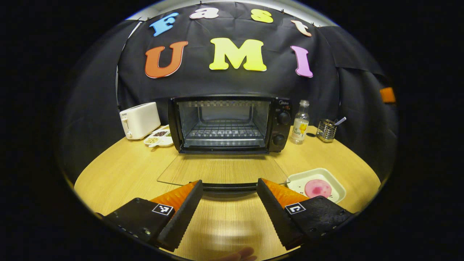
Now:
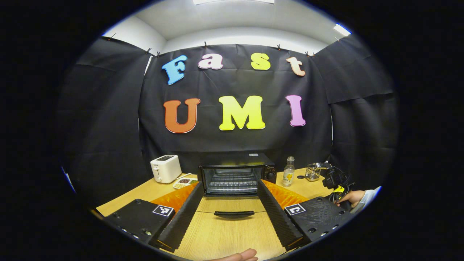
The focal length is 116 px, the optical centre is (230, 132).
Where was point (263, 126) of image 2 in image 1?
[264, 68]
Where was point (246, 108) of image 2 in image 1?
[243, 49]
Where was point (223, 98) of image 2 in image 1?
[216, 39]
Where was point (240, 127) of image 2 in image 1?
[236, 66]
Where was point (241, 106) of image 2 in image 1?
[238, 46]
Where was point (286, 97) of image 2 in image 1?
[291, 47]
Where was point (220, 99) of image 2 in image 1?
[212, 40]
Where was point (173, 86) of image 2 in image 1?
[159, 36]
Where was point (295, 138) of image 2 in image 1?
[301, 90]
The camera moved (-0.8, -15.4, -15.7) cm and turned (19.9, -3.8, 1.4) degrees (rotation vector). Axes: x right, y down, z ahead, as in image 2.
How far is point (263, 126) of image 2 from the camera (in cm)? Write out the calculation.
Match in image 1: (264, 68)
Lens distortion: too large to triangulate
Depth by eye ≈ 83.4 cm
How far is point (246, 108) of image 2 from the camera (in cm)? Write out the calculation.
Match in image 1: (243, 49)
Lens distortion: too large to triangulate
Depth by eye ≈ 84.6 cm
